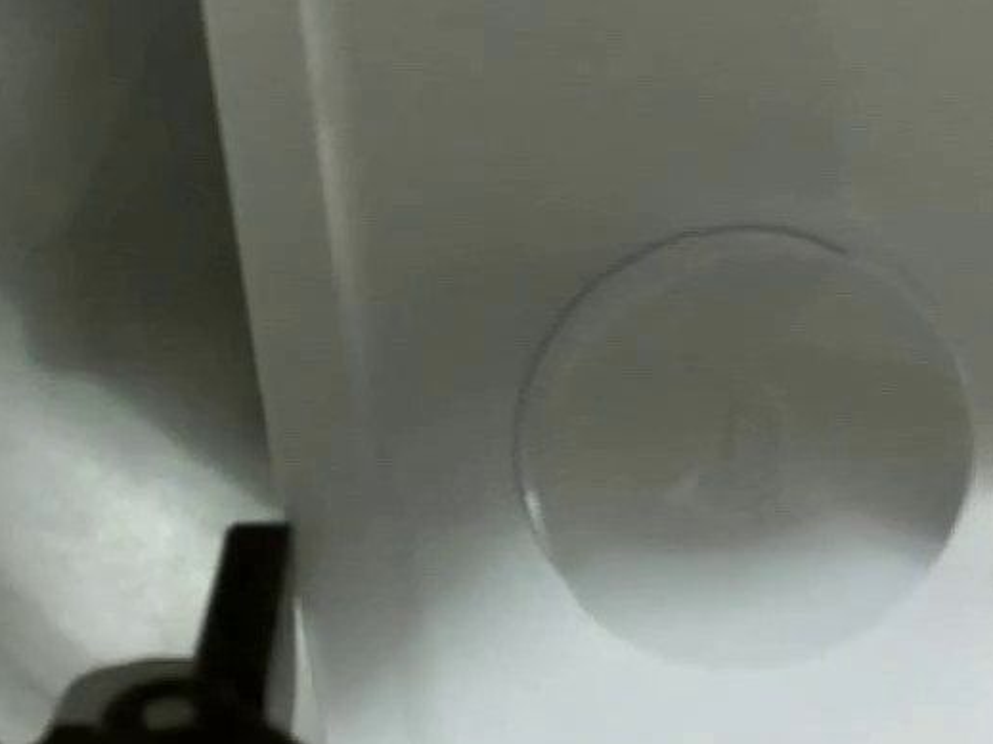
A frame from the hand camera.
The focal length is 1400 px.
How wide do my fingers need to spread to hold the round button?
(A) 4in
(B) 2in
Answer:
B
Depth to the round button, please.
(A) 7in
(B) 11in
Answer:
A
